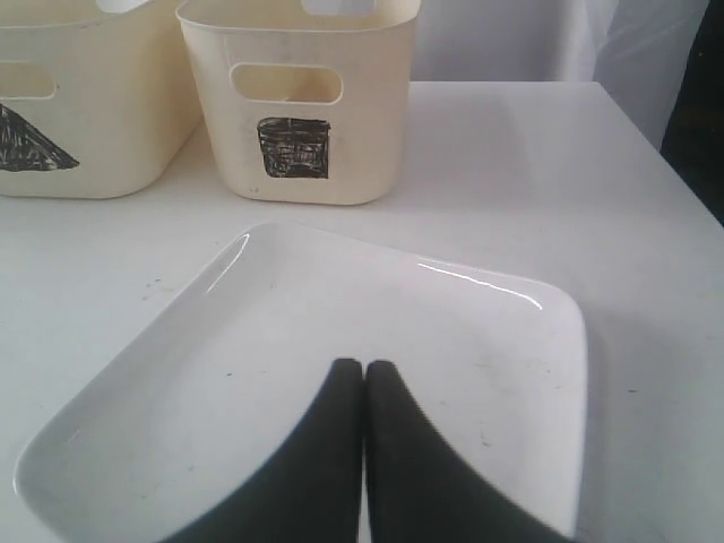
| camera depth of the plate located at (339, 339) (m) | 0.346 |
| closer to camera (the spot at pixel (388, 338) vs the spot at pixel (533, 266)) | spot at pixel (388, 338) |
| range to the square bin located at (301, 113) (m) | 0.408 |
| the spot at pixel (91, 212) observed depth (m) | 0.473 |
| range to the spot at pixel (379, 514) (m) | 0.067 |
